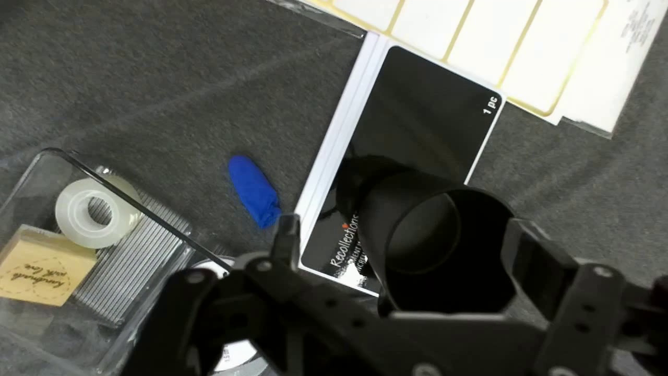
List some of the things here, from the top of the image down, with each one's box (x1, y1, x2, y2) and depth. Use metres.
- clear plastic bin: [0, 149, 226, 376]; 0.320 m
- blue fabric finger cot: [228, 155, 281, 229]; 0.309 m
- black cylindrical cup: [356, 170, 515, 313]; 0.305 m
- white round roll: [55, 175, 141, 249]; 0.288 m

